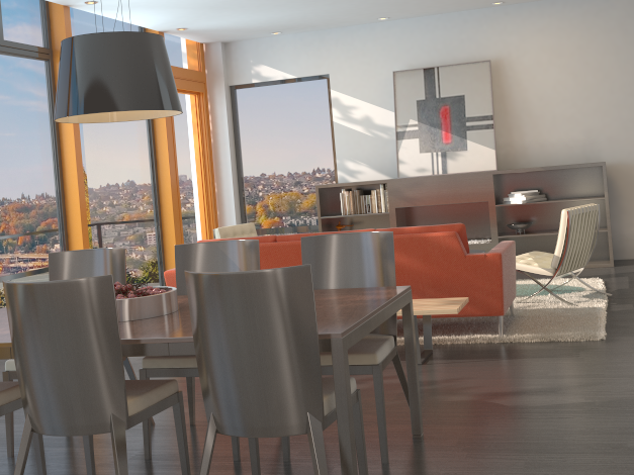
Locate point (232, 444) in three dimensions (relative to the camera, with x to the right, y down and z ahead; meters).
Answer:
(-0.39, 0.94, 4.17)

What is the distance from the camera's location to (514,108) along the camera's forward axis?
10.8 m

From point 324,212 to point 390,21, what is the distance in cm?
255

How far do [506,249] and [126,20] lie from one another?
533 centimetres

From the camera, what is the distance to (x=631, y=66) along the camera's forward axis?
10296mm

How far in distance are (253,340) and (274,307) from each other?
0.13 m

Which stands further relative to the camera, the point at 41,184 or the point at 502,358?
the point at 41,184

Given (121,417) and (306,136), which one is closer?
(121,417)

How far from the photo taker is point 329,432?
4497mm

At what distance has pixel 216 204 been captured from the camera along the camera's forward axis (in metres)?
12.0

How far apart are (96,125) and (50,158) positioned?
945 mm

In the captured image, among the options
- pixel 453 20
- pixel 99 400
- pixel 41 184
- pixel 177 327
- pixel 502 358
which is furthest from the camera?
pixel 453 20

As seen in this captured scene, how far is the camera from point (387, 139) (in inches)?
443

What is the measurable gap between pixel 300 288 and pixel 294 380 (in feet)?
1.03

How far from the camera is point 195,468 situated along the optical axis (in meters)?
4.11

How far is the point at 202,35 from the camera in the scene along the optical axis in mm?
11111

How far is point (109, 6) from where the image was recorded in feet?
29.2

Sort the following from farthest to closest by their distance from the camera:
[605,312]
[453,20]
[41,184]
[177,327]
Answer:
[453,20], [41,184], [605,312], [177,327]

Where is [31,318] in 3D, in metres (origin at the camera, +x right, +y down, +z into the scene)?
(-1.03, 0.29, 3.28)

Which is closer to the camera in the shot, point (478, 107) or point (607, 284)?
point (607, 284)

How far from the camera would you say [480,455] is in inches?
155

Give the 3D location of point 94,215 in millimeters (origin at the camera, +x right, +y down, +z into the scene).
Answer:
(-2326, -230, 9409)

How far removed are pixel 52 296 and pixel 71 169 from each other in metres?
5.82
